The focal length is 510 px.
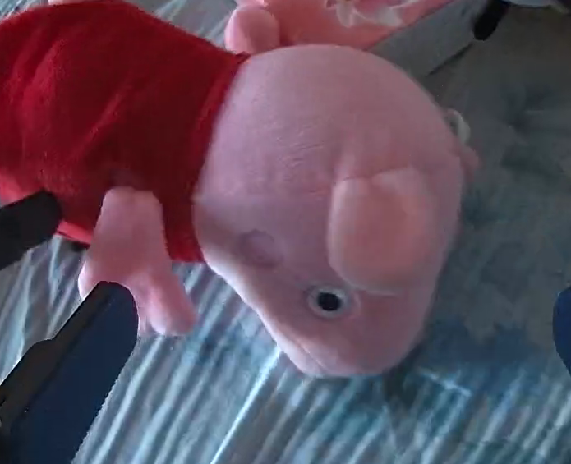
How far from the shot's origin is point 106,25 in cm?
15.9

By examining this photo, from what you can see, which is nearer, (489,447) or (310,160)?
(310,160)

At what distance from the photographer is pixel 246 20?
176 mm

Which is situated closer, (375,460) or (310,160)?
(310,160)

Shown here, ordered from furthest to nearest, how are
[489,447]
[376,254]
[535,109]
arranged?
1. [535,109]
2. [489,447]
3. [376,254]

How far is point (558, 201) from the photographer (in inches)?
7.61

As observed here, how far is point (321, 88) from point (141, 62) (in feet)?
0.200

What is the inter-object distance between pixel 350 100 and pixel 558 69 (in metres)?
0.136

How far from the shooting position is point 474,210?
0.201 meters

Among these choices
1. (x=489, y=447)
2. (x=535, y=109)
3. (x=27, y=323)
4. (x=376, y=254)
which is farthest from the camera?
(x=27, y=323)

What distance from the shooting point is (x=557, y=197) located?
0.194 meters

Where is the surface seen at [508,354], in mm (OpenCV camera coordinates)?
(86, 51, 183)

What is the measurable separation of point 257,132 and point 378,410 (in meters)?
0.118

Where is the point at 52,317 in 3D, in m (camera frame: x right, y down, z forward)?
(-0.116, 0.046, 0.233)

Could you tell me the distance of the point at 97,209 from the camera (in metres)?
0.162

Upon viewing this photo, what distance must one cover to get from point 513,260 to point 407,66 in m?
0.095

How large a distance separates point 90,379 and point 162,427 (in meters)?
0.127

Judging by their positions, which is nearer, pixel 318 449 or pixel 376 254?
pixel 376 254

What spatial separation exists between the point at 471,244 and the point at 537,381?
6.4 centimetres

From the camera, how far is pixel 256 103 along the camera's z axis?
0.146 m

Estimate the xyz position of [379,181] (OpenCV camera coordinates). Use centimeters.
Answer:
(2.5, -1.3, 13.5)

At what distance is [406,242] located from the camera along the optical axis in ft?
0.436

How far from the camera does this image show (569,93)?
20.4 centimetres
